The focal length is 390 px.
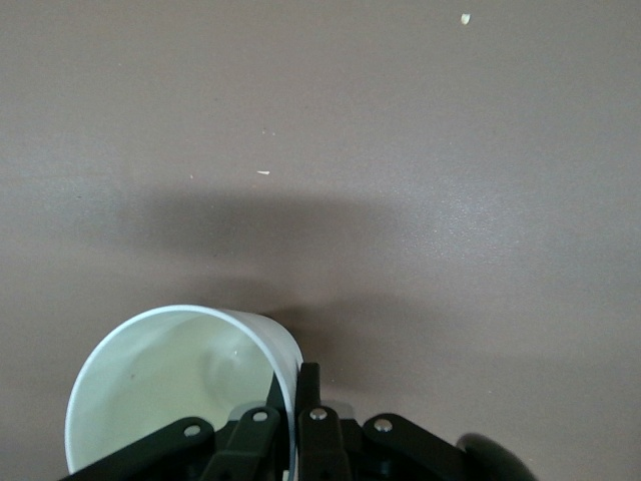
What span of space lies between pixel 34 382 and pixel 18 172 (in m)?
0.12

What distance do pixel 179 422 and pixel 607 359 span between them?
0.20 metres

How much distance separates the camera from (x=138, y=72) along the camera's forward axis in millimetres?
204

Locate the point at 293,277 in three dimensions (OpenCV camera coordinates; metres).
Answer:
(-0.015, 0.018, 0.203)

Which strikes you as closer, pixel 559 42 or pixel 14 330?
pixel 559 42

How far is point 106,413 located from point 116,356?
2.3 centimetres

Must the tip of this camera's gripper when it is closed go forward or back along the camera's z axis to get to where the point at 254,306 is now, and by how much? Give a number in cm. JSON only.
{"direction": "forward", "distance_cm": 4.2}

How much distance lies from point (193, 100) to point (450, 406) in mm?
208

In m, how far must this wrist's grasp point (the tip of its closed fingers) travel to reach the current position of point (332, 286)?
0.06

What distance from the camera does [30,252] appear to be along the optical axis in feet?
0.70

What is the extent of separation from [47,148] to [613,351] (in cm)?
31.5

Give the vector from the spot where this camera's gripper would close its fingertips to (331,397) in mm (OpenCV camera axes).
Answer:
(15, 22, 41)

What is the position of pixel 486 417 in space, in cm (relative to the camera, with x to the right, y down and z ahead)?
(8.4, 9.0, 19.9)

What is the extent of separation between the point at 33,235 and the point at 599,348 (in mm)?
306

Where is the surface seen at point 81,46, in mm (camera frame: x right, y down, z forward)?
(-129, -105, 206)

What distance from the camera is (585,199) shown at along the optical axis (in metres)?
0.19

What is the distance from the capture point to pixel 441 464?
0.09m

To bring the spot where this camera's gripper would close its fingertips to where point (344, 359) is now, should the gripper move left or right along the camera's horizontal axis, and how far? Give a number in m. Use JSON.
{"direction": "right", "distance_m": 0.022}

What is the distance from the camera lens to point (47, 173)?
211mm

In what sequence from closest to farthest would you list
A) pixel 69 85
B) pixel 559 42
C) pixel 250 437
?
1. pixel 250 437
2. pixel 559 42
3. pixel 69 85

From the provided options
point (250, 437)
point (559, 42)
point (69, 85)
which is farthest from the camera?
point (69, 85)

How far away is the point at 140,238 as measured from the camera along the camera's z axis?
0.21m

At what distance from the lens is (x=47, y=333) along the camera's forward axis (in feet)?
0.71

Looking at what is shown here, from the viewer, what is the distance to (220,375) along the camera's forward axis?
0.653 ft

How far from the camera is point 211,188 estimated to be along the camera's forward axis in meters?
0.20

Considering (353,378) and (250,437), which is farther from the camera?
(353,378)
